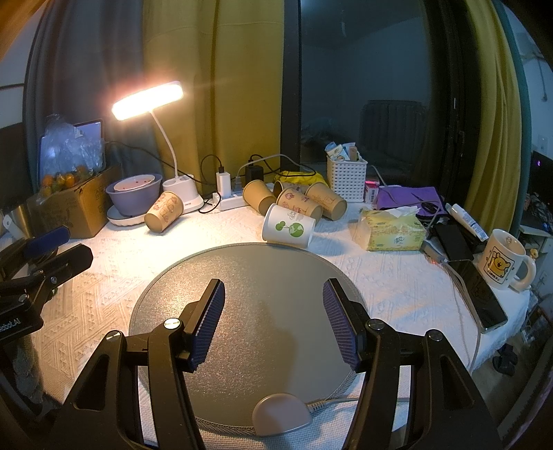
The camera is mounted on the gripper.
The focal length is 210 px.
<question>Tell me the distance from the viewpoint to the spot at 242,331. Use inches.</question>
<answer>8.9 in</answer>
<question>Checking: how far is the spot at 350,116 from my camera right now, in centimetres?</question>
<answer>63.9 cm</answer>
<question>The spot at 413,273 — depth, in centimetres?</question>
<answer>29.4 cm</answer>
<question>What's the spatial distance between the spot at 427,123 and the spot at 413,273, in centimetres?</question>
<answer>93.5 cm</answer>
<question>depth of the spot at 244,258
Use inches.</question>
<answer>13.8 in</answer>
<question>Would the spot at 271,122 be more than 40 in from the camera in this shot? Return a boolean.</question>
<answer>false</answer>
